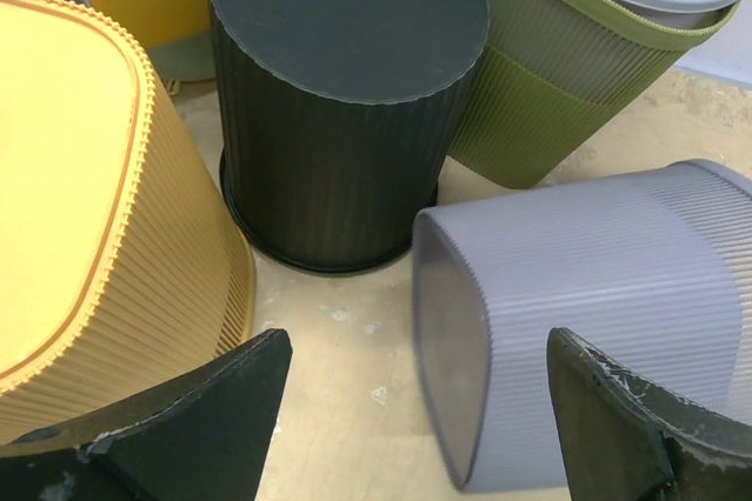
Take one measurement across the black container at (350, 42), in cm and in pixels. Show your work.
Real size ~ 17.7 cm
Edge pixels: (223, 119), (460, 119)
Size in pixels = 460 - 223 = 237 px
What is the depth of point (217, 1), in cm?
30.0
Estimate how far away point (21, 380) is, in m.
0.193
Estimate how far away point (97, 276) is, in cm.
21.3
